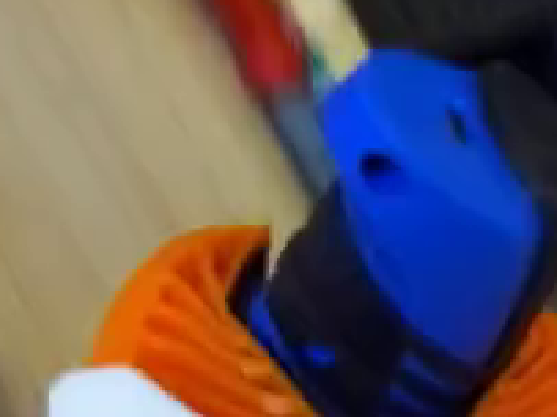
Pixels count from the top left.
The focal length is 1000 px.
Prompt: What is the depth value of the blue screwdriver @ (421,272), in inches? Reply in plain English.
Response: The depth of the blue screwdriver @ (421,272) is 5.5 in.

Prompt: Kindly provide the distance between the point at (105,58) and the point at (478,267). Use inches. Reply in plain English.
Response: Going straight from the point at (105,58) to the point at (478,267) covers 12.4 in.

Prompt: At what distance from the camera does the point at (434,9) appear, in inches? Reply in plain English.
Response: Measured from the camera, the point at (434,9) is 83.6 in away.

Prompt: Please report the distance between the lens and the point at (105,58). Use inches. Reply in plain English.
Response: The estimated depth of the point at (105,58) from the camera is 16.8 in.

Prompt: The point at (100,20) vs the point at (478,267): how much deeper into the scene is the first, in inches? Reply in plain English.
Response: Along the depth axis, the point at (100,20) lies beyond the point at (478,267) by 11.6 in.

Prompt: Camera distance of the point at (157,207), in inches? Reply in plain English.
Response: The point at (157,207) appears at a camera distance of 16.9 in.

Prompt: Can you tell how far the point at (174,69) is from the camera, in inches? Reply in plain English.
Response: The range from the camera to the point at (174,69) is 17.8 in.

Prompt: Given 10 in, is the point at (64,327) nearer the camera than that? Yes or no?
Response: No.

